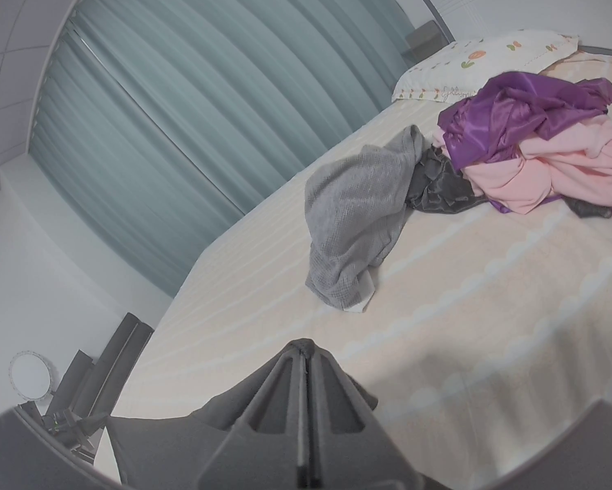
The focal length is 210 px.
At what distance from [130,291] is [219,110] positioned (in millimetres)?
2076

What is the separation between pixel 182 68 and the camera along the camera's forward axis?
3.235 feet

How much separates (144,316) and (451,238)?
2703mm

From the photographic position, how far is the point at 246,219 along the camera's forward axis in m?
1.166

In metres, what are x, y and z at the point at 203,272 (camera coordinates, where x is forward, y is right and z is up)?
(0.968, -0.503, -0.136)

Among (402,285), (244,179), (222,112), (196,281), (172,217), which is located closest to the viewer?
(402,285)

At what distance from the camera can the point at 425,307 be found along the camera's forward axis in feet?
0.634

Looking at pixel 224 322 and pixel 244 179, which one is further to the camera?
pixel 244 179

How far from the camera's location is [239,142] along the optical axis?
1287mm

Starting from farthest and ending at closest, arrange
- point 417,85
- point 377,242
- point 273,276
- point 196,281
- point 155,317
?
point 155,317 → point 196,281 → point 417,85 → point 273,276 → point 377,242

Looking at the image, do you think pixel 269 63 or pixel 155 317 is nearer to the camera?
pixel 269 63

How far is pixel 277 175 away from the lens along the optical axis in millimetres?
1408

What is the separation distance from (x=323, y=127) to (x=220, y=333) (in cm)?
126.2

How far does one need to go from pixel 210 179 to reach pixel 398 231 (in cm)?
149.1

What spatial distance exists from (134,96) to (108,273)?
5.846 feet

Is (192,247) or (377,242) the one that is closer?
(377,242)

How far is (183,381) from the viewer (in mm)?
388

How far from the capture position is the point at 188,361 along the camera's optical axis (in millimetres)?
438

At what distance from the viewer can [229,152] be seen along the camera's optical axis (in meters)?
1.324

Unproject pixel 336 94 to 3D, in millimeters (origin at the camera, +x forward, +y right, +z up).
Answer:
(1110, 187, 910)

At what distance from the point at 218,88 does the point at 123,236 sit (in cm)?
173.4

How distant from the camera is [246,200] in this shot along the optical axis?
4.974 ft

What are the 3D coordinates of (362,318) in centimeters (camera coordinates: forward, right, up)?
(23.6, 6.6, -8.6)
